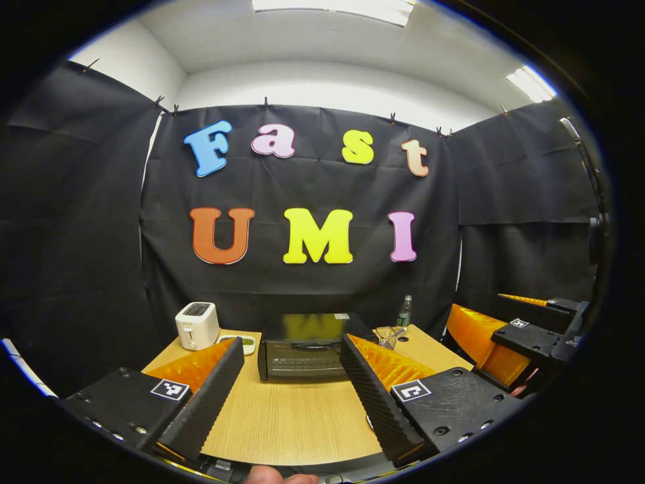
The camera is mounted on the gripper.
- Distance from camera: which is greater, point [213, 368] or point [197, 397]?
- point [213, 368]
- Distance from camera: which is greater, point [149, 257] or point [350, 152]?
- point [350, 152]
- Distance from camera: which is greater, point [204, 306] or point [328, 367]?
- point [204, 306]
